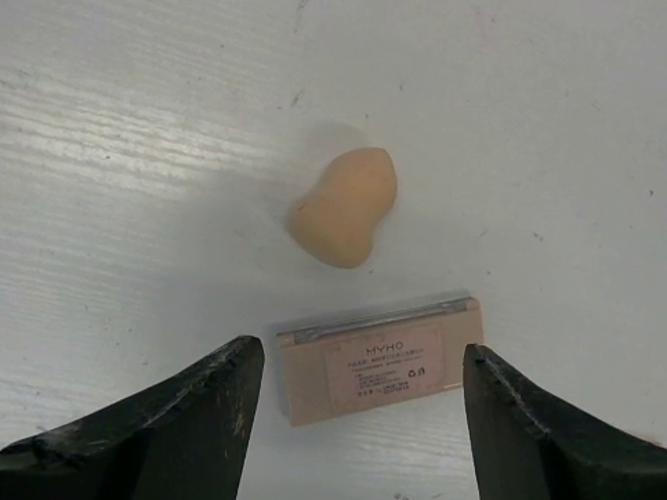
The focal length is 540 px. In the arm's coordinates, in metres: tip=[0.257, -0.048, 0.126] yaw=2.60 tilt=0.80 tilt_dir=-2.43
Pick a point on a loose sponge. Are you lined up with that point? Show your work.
Loose sponge: at (343, 207)
Where the gripper would land, going straight down: (293, 295)
Offset right in the picture ~ 0.016 m
Offset up in the picture ~ 0.041 m
Picture right, in the arm's axes = (cos(yaw), sin(yaw)) = (cos(2.60), sin(2.60)) = (-0.857, 0.516)
Picture up, in the arm's axes = (-sin(yaw), cos(yaw)) = (-0.516, -0.857)
Move = offset right * picture right + offset up * picture up = 0.016 * (-0.857, 0.516) + 0.041 * (-0.516, -0.857) = (-0.035, -0.027) m
Goal = tip + move = (0.257, -0.048) + (-0.035, -0.027) = (0.222, -0.075) m
Length of the move = sqrt((-0.035)**2 + (-0.027)**2) = 0.044 m
Lined up (within 0.02 m)? 0.044 >= 0.02, so no
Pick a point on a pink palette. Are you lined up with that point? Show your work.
Pink palette: at (379, 359)
Where the gripper would land, going straight down: (293, 295)
Offset right in the picture ~ 0.040 m
Offset up in the picture ~ -0.032 m
Picture right, in the arm's axes = (cos(yaw), sin(yaw)) = (cos(2.60), sin(2.60)) = (-0.857, 0.516)
Picture up, in the arm's axes = (-sin(yaw), cos(yaw)) = (-0.516, -0.857)
Move = offset right * picture right + offset up * picture up = 0.040 * (-0.857, 0.516) + (-0.032) * (-0.516, -0.857) = (-0.018, 0.048) m
Goal = tip + move = (0.257, -0.048) + (-0.018, 0.048) = (0.239, 0.000) m
Length of the move = sqrt((-0.018)**2 + 0.048**2) = 0.051 m
Lined up (within 0.02 m)? 0.051 >= 0.02, so no
